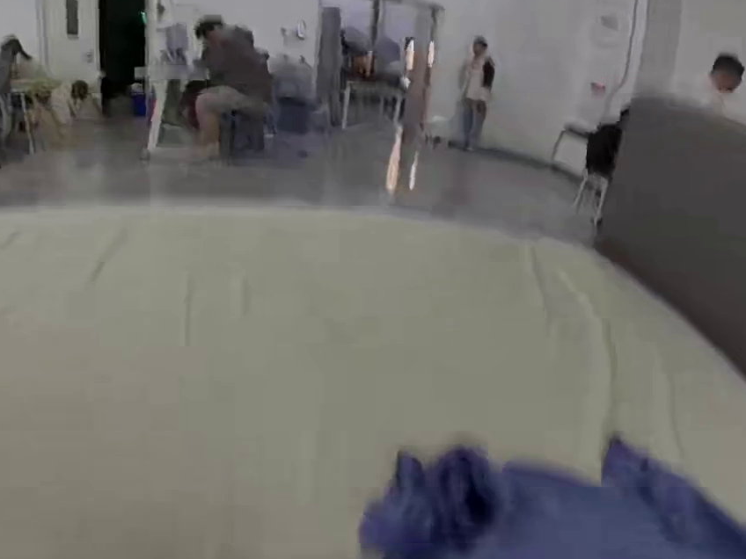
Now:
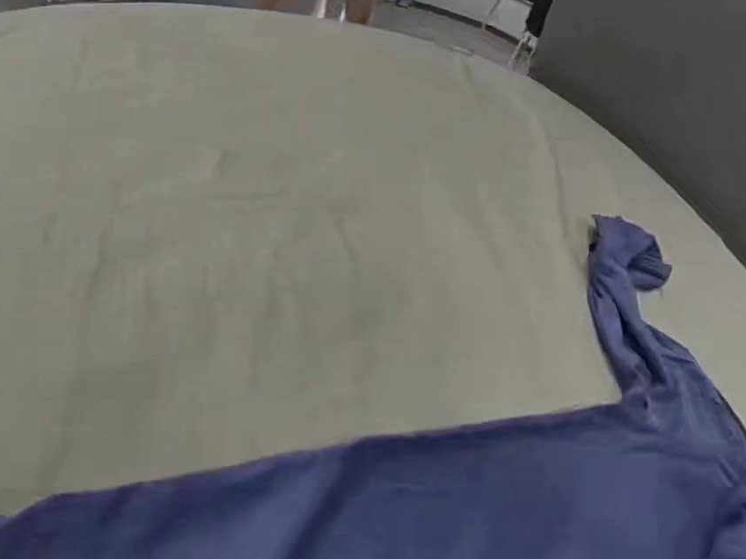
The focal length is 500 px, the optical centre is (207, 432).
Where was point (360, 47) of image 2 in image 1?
[433, 253]
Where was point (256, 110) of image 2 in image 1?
[341, 366]
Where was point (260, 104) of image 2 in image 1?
[344, 357]
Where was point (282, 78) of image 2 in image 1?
[364, 316]
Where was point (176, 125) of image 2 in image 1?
[272, 390]
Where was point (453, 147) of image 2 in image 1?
[513, 386]
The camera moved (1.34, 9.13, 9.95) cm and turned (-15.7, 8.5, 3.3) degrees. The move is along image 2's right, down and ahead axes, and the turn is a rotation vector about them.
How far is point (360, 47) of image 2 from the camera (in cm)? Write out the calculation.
Match in image 1: (433, 253)
Lens distortion: too large to triangulate
Depth ≈ 69.9 cm
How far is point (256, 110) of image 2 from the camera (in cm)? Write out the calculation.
Match in image 1: (341, 366)
Lens distortion: too large to triangulate
Depth ≈ 43.9 cm
